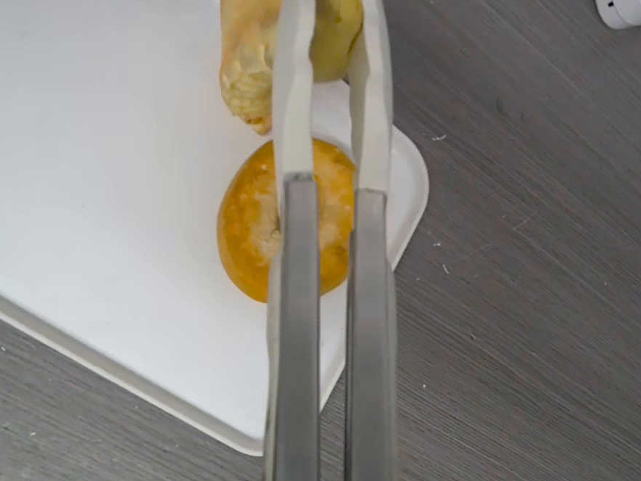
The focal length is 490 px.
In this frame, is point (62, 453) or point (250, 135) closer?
point (62, 453)

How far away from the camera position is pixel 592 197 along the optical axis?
40.7 centimetres

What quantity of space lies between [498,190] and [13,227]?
0.321 metres

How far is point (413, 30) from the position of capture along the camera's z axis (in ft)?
1.220

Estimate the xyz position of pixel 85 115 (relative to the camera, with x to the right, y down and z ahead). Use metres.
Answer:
(-0.133, -0.063, 0.291)

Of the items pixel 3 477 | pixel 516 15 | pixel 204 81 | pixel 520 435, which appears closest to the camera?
pixel 3 477

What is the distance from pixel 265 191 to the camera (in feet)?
0.926

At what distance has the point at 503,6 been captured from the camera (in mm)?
401

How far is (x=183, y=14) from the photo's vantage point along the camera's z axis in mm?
317

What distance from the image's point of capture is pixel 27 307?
26.7cm

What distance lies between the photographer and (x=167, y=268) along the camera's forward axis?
291mm

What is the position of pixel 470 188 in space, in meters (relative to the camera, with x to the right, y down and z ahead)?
(0.112, -0.033, 0.370)

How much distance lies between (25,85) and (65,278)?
10.0 centimetres

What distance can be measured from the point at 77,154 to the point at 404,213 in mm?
205

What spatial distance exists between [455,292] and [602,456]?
0.623ft

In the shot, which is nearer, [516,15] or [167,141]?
[167,141]

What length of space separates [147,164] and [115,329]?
92mm

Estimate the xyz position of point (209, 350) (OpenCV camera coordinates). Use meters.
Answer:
(-0.068, 0.064, 0.292)

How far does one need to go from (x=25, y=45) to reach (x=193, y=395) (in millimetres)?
203

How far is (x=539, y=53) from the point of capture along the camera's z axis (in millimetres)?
407

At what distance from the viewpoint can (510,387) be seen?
35.8 cm

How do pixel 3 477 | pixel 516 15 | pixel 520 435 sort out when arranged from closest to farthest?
pixel 3 477 → pixel 520 435 → pixel 516 15

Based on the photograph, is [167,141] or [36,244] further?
[167,141]
